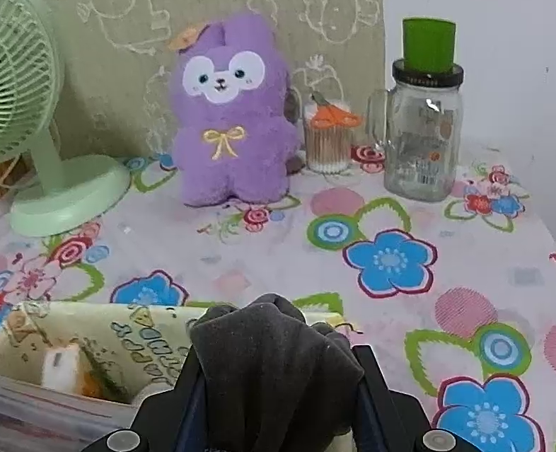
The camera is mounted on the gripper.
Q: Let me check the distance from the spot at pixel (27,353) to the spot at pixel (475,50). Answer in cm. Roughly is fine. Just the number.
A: 56
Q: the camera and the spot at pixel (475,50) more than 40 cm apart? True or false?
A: true
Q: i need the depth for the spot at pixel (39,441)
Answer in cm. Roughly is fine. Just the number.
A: 12
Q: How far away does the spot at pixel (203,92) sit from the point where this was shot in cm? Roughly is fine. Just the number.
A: 45
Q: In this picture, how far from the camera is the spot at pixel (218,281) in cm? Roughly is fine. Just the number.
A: 38
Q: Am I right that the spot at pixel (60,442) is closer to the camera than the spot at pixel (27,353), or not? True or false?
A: true
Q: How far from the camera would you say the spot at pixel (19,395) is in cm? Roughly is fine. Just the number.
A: 14
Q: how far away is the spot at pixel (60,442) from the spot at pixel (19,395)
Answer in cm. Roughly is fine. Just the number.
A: 3
